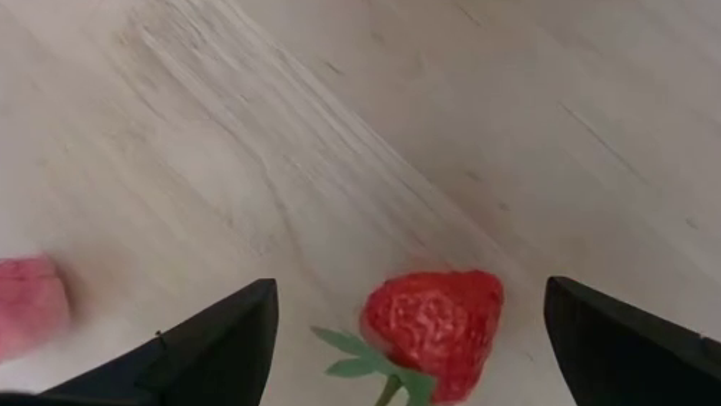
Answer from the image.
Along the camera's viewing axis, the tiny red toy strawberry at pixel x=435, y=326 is ten centimetres out.
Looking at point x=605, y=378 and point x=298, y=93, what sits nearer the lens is point x=605, y=378.
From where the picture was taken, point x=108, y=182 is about fourteen centimetres away.
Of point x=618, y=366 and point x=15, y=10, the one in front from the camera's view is point x=618, y=366.
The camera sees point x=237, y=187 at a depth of thirteen centimetres.
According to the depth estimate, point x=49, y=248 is fourteen centimetres from the camera.
